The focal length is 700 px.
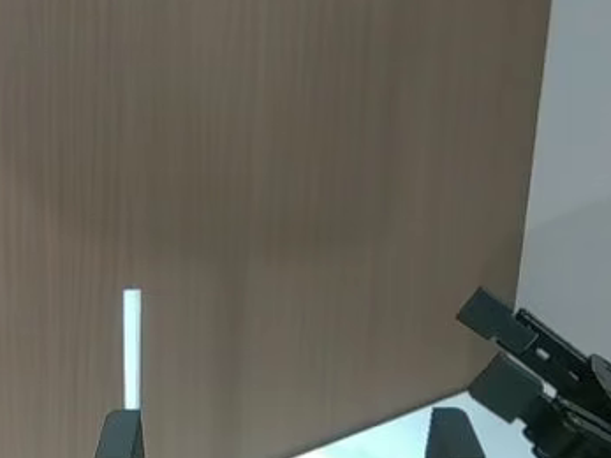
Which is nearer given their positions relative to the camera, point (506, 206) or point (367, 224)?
point (367, 224)

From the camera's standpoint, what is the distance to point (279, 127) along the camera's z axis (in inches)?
21.28

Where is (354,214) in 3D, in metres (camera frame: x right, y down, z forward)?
(0.043, -0.012, 0.623)

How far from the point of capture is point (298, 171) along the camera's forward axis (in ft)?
1.847

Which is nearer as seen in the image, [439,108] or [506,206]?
[439,108]

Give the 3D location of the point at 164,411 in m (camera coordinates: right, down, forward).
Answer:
(-0.105, 0.136, 0.504)

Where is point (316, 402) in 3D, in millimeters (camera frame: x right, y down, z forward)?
(9, 160, 631)

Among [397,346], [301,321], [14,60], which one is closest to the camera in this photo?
[14,60]

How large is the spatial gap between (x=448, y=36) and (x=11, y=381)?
490mm

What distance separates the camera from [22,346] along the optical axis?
0.414 meters

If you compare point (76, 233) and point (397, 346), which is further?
point (397, 346)

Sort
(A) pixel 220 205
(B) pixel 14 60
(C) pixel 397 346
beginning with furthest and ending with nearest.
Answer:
(C) pixel 397 346, (A) pixel 220 205, (B) pixel 14 60

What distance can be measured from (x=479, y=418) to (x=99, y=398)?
1.487 ft

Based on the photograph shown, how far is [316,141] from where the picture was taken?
572 millimetres

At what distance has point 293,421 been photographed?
0.611 metres

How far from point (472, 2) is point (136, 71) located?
14.84 inches

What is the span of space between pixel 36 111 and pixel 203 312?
0.632ft

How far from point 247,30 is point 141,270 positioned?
185 mm

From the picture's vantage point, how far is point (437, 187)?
70.6 centimetres

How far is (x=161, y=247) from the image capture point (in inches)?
18.88

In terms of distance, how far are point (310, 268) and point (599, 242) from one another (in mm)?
378

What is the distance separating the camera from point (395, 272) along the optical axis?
682 millimetres

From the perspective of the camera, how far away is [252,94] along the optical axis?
516mm
